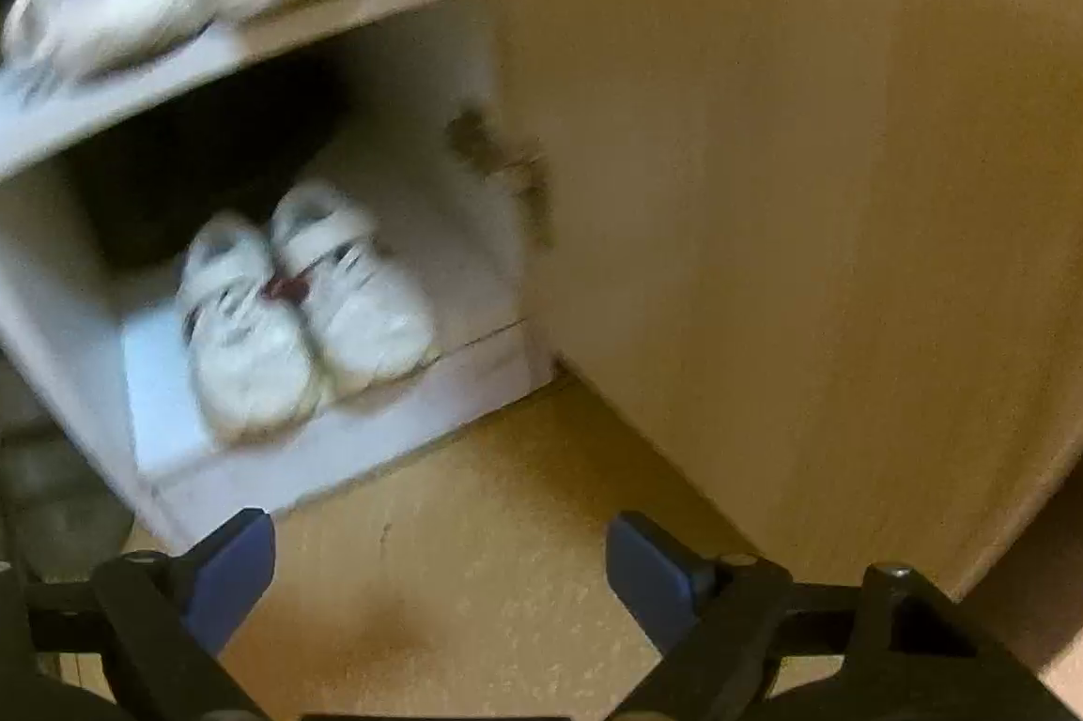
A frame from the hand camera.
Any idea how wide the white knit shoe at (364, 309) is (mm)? ~61mm
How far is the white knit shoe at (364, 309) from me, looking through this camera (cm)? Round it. ~40cm
